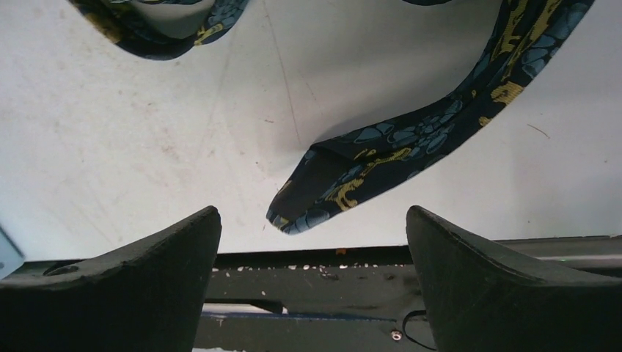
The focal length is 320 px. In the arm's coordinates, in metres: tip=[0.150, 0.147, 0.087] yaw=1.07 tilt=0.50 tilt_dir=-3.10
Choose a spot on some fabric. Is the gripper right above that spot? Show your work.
Fabric: at (357, 164)
Going straight down, the gripper lands at: (323, 192)
Offset right in the picture ≈ 0.014 m
Offset up in the picture ≈ 0.009 m
Picture right, in the arm's axes = (cos(yaw), sin(yaw)) = (cos(1.07), sin(1.07)) = (0.480, 0.877)
Picture up, in the arm's axes = (-sin(yaw), cos(yaw)) = (-0.877, 0.480)
Move = offset right × picture right + offset up × picture up = 0.014 × (0.480, 0.877) + 0.009 × (-0.877, 0.480) = (-0.001, 0.017) m
New position = tip + move = (0.150, 0.147) + (-0.001, 0.017) = (0.149, 0.164) m
Distance to move = √((-0.001)² + 0.017²) = 0.017 m
Lined up (within 0.02 m)? 0.017 < 0.02, so yes
